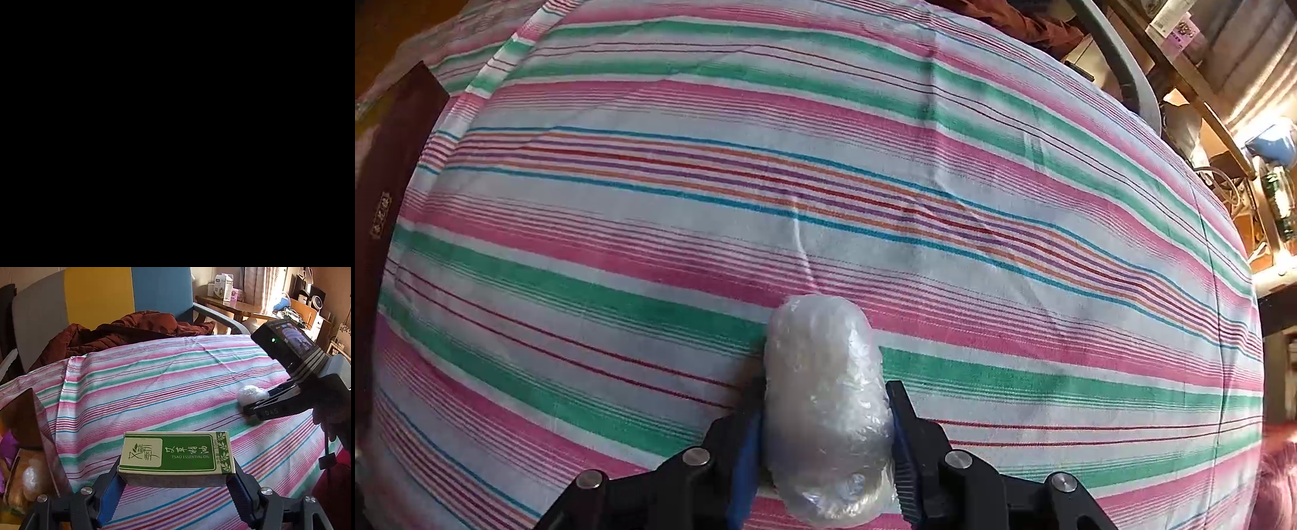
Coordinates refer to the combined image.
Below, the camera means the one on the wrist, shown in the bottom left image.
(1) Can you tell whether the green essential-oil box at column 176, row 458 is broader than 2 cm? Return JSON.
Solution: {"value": true}
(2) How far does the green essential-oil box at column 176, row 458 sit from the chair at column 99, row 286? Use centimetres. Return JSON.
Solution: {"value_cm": 97.0}
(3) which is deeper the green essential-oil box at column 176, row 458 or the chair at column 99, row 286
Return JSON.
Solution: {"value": "chair"}
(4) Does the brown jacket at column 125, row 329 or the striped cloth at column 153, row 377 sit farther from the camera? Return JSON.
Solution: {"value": "brown jacket"}
